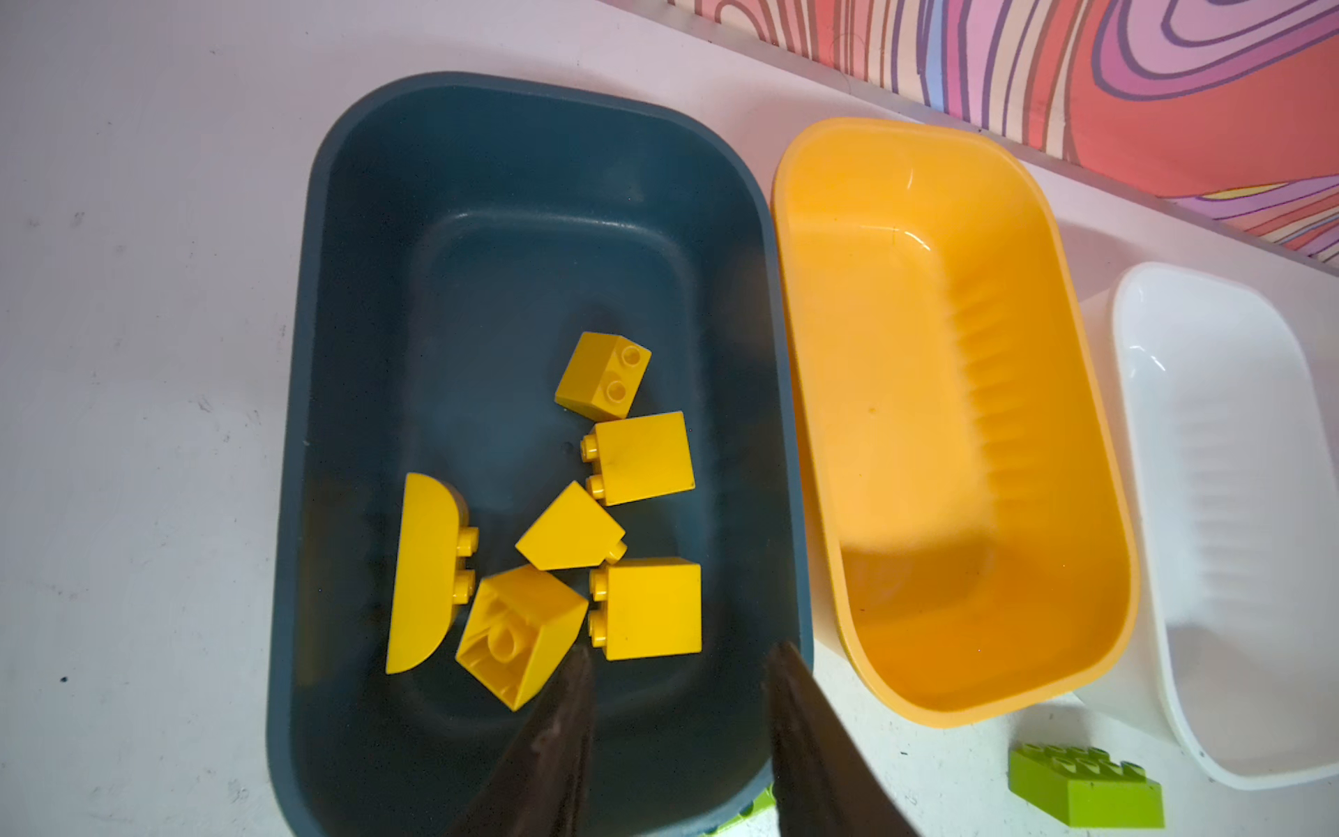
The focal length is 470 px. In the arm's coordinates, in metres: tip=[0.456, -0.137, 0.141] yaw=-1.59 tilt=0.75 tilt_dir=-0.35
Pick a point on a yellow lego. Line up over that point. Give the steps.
Yellow lego: at (527, 614)
Spot straight below the gripper: (600, 609)
Gap right in the picture ~ -0.028 m
Gap up in the picture ~ 0.000 m
Picture right, in the arm's axes = (cos(yaw), sin(yaw)) = (cos(-1.59), sin(-1.59)) = (-0.019, -1.000)
Picture up, in the arm's axes = (-sin(yaw), cos(yaw)) = (1.000, -0.019)
Move = gap right * picture right + gap up * picture up = -0.028 * (-0.019, -1.000) + 0.000 * (1.000, -0.019) = (0.001, 0.028) m
Target = tip + move = (0.456, -0.137) + (0.001, 0.028) = (0.457, -0.109) m
Length of the move = sqrt(0.001**2 + 0.028**2) = 0.028 m
Lined up before the move (within 0.02 m)? 0.028 >= 0.02, so no
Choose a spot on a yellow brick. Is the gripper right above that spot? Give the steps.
Yellow brick: at (607, 367)
Spot straight below the gripper: (600, 609)
Gap right in the picture ~ -0.001 m
Gap up in the picture ~ 0.092 m
Picture right, in the arm's axes = (cos(yaw), sin(yaw)) = (cos(-1.59), sin(-1.59)) = (-0.019, -1.000)
Picture up, in the arm's axes = (-sin(yaw), cos(yaw)) = (1.000, -0.019)
Move = gap right * picture right + gap up * picture up = -0.001 * (-0.019, -1.000) + 0.092 * (1.000, -0.019) = (0.092, -0.001) m
Target = tip + move = (0.456, -0.137) + (0.092, -0.001) = (0.548, -0.138) m
Length of the move = sqrt(0.092**2 + (-0.001)**2) = 0.092 m
Lined up (within 0.02 m)? 0.092 >= 0.02, so no
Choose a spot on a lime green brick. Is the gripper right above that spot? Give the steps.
Lime green brick: at (1090, 792)
Spot straight below the gripper: (600, 609)
Gap right in the picture ~ 0.244 m
Gap up in the picture ~ -0.091 m
Picture right, in the arm's axes = (cos(yaw), sin(yaw)) = (cos(-1.59), sin(-1.59)) = (-0.019, -1.000)
Picture up, in the arm's axes = (-sin(yaw), cos(yaw)) = (1.000, -0.019)
Move = gap right * picture right + gap up * picture up = 0.244 * (-0.019, -1.000) + (-0.091) * (1.000, -0.019) = (-0.096, -0.242) m
Target = tip + move = (0.456, -0.137) + (-0.096, -0.242) = (0.360, -0.379) m
Length of the move = sqrt((-0.096)**2 + (-0.242)**2) = 0.260 m
Lined up (within 0.02 m)? 0.260 >= 0.02, so no
